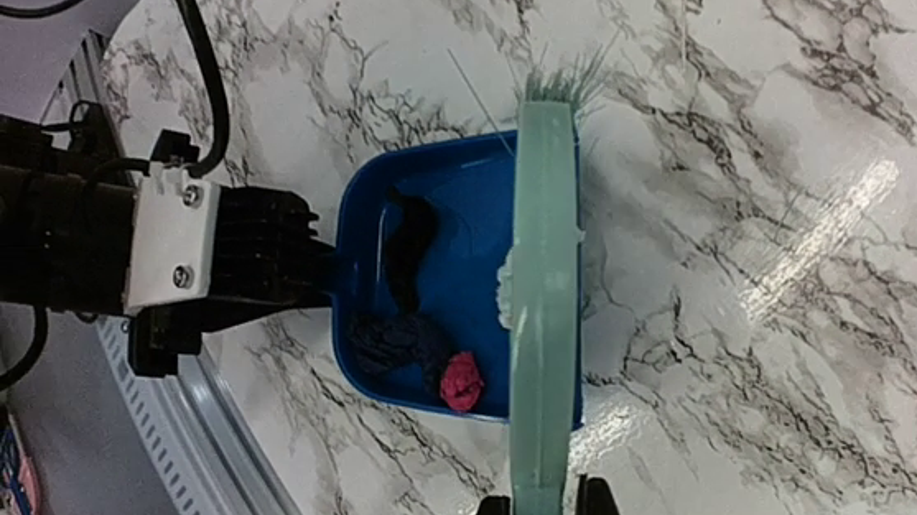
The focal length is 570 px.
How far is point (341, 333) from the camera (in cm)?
25.2
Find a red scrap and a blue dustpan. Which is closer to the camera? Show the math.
Red scrap: at (458, 377), depth ≈ 23.1 cm
Blue dustpan: at (453, 252), depth ≈ 26.0 cm
Depths: 23.1 < 26.0
Closer to the camera: red scrap
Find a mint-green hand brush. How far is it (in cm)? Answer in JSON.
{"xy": [544, 303], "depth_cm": 8.2}
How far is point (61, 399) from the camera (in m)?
0.42
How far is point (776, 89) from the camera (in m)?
0.24
